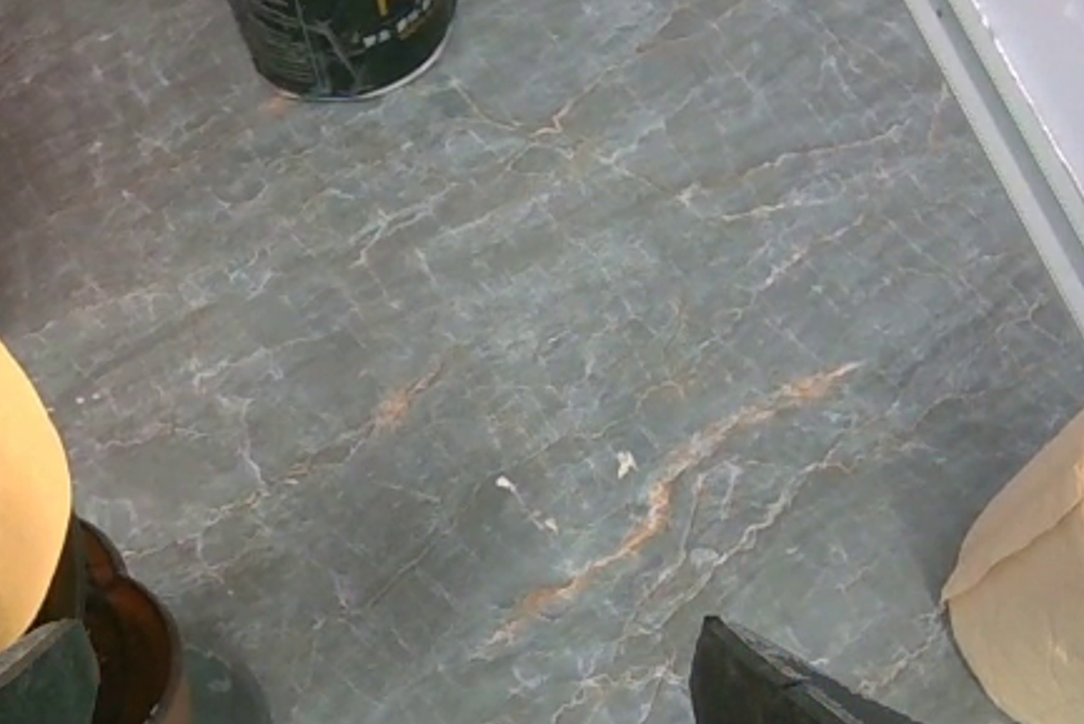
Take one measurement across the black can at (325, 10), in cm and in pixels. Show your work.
Real span ≈ 9.7 cm
Endpoints: (234, 10), (454, 10)
Span in pixels = 454 − 234 = 220 px
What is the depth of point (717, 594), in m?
0.403
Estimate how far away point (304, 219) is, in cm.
47.9
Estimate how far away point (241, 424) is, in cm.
44.9
